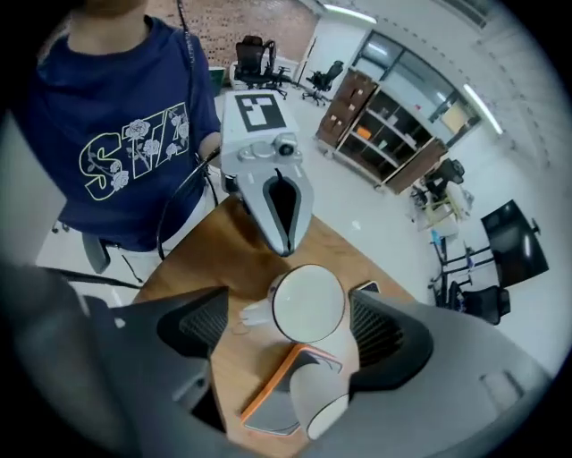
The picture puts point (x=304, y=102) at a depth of 96.6 inches.
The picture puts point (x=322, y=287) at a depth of 4.9 inches.
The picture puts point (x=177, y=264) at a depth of 6.6 inches.
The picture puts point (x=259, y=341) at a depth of 6.3 inches.
